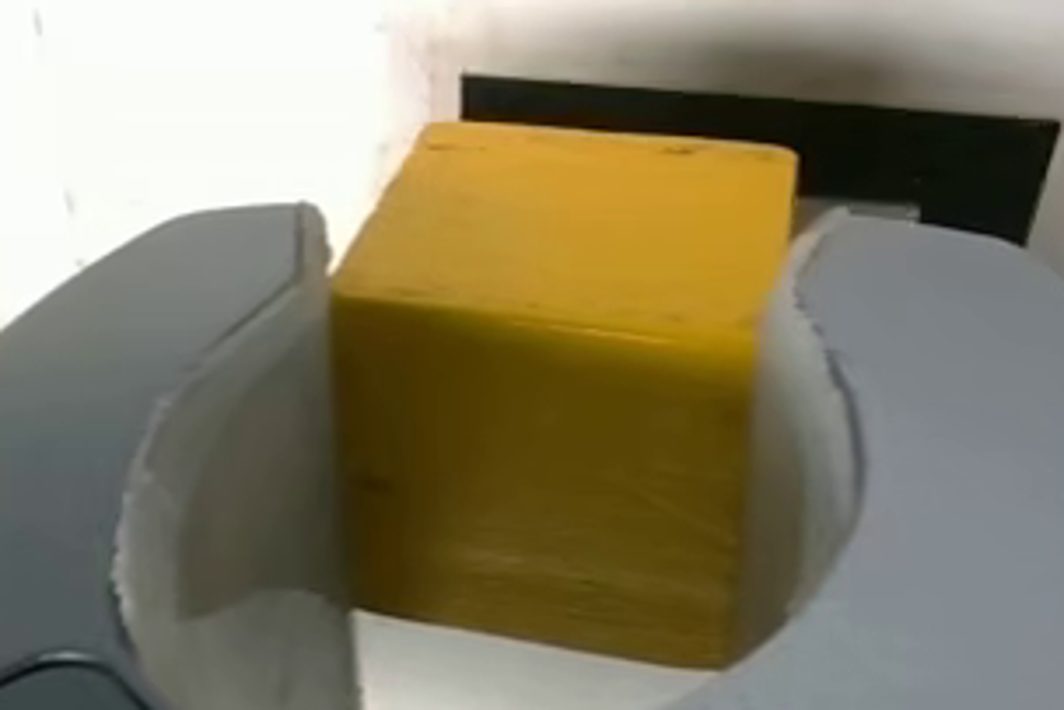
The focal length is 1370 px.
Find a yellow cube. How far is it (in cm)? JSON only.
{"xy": [551, 292], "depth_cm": 11.6}
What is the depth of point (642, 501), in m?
0.116
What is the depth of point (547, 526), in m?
0.120
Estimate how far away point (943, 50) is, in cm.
21.5
